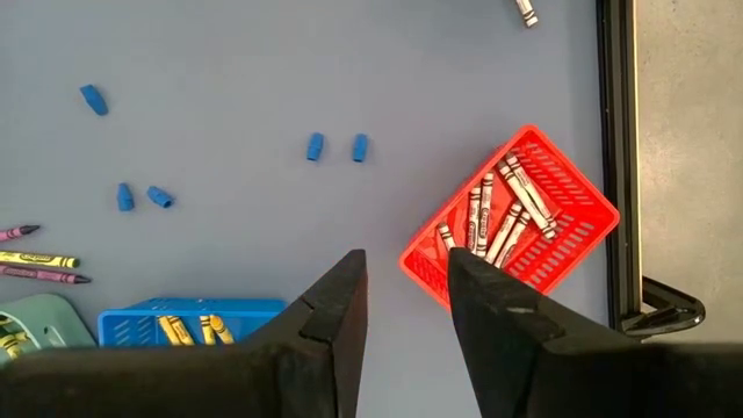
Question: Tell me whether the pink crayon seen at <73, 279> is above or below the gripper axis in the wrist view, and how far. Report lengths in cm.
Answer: 12.6 down

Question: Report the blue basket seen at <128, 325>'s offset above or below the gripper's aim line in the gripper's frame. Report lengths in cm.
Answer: 15.3 down

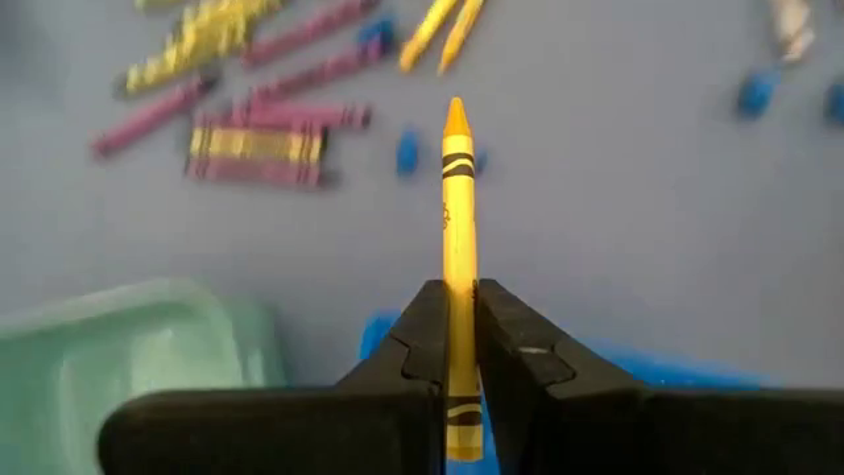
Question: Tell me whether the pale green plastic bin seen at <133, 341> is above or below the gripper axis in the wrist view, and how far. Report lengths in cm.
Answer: 8.5 down

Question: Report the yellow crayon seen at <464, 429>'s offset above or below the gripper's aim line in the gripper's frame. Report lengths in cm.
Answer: 1.5 down

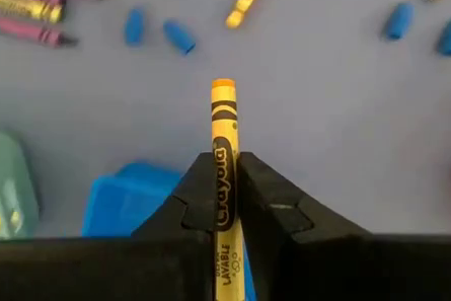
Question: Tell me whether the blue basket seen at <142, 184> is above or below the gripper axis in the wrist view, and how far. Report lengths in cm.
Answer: 4.6 down

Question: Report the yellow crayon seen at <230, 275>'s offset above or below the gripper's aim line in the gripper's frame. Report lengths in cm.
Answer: 1.8 down

